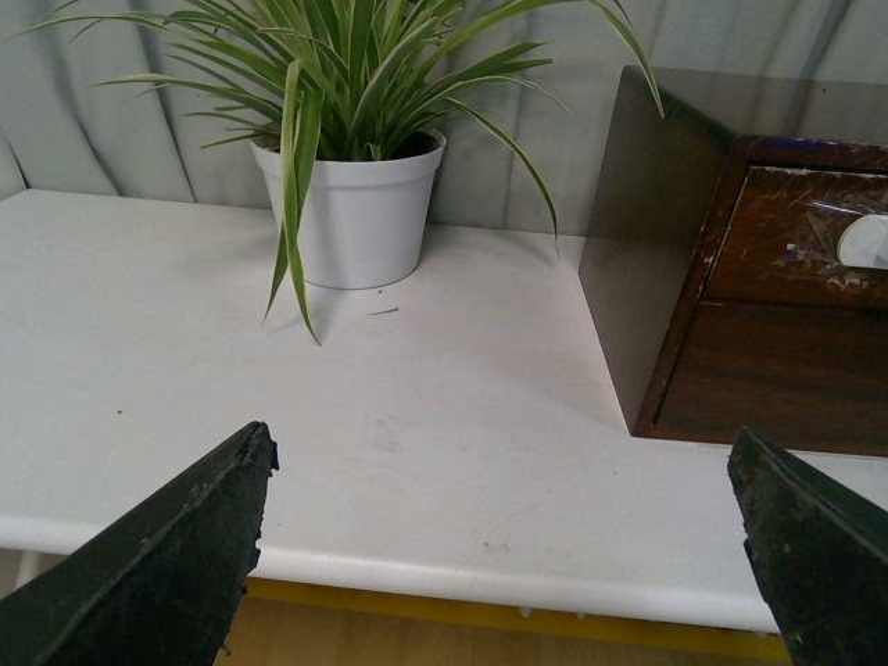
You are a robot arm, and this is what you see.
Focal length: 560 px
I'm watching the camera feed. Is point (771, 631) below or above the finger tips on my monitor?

In the image, point (771, 631) is below the finger tips.

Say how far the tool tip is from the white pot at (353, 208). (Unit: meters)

0.415 meters in a straight line.

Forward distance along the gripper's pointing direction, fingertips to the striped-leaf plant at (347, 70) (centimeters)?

I'd say 41.7 centimeters.

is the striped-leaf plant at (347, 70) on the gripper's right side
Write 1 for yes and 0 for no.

0

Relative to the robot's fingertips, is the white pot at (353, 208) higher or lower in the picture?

The white pot at (353, 208) is higher in the picture.

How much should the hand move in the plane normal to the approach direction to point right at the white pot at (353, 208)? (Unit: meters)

The gripper should go 0.087 meters left and 0.073 meters down.

